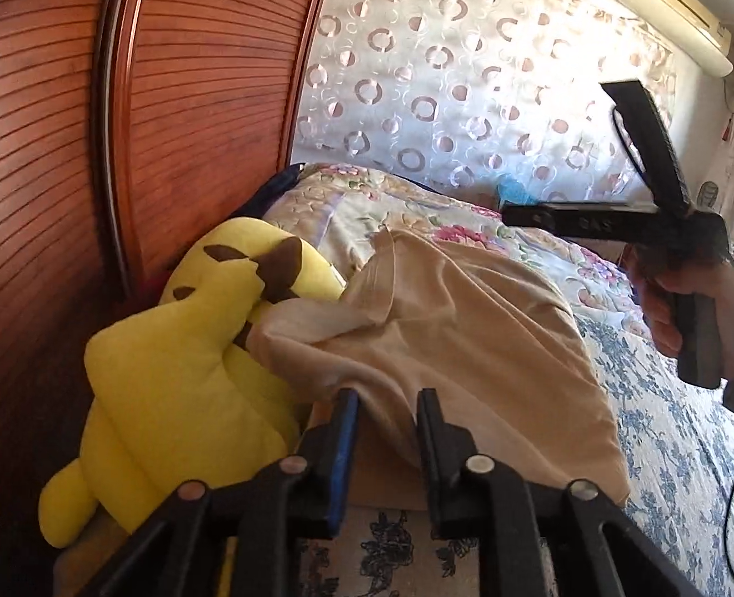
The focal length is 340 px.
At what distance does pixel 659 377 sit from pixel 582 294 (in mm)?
817

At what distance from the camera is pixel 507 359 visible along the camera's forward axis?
177 millimetres

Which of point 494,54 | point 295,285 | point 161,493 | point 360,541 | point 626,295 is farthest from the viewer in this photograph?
point 494,54

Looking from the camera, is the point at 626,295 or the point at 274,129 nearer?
the point at 274,129

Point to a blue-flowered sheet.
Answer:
[672,443]

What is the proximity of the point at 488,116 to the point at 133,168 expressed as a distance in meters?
1.77

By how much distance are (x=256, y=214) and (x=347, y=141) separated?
124.3 cm

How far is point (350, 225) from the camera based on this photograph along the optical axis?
89.9 centimetres

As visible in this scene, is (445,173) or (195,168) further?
(445,173)

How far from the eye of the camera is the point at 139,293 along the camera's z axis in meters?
0.52

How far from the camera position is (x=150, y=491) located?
0.579ft

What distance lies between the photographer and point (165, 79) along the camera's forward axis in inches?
15.35

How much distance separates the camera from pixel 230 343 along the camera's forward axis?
0.28 m

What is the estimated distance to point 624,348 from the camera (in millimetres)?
277

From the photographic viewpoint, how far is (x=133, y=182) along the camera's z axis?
424mm

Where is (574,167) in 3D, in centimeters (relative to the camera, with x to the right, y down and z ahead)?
(120.3, -78.9, 163.7)

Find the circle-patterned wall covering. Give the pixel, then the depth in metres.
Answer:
(449, 70), 1.494 metres

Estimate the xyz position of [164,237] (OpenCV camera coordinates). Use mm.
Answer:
(-382, -116, 557)

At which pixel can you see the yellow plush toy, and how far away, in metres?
(171,359), 0.215 metres

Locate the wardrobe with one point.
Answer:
(49,176)

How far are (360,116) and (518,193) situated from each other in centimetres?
98.8

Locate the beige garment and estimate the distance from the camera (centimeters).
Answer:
(477, 343), 18.4 centimeters
